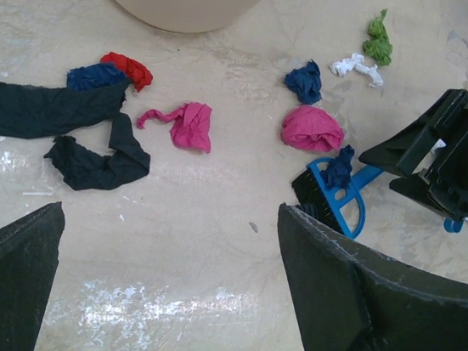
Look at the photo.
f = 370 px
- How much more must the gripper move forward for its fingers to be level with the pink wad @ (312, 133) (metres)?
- About 0.205 m.
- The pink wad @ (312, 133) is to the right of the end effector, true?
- Yes.
